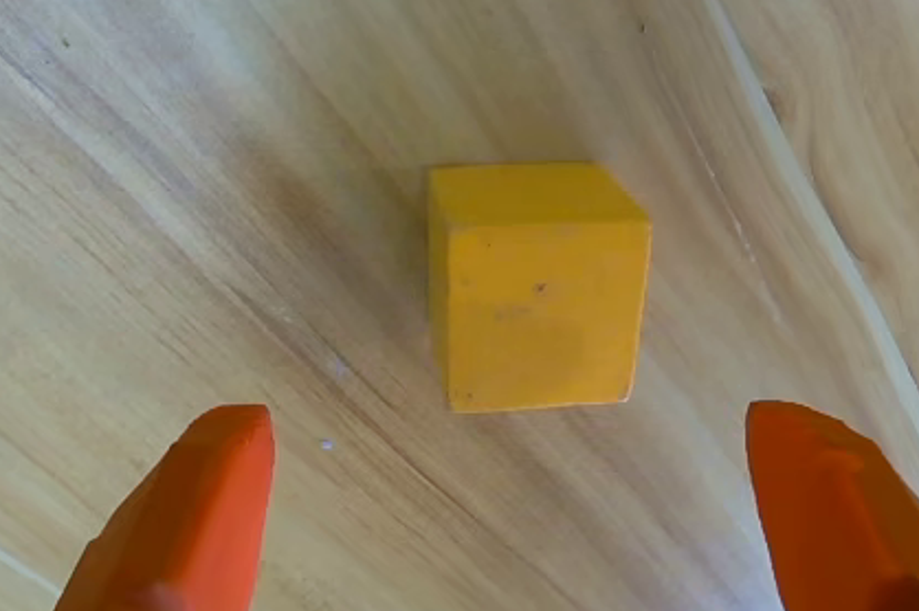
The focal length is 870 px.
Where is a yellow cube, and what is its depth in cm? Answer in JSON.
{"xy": [537, 247], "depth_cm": 16.0}
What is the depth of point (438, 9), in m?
0.173
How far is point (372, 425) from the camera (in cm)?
22.0
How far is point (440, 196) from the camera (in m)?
0.173
